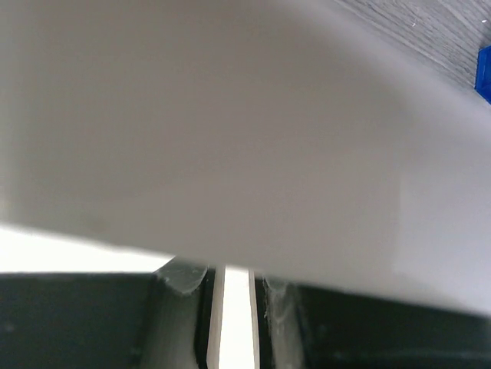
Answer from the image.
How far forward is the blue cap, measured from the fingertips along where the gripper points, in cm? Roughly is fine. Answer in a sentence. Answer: It's 11 centimetres.
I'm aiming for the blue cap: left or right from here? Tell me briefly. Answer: Going by the photo, right.
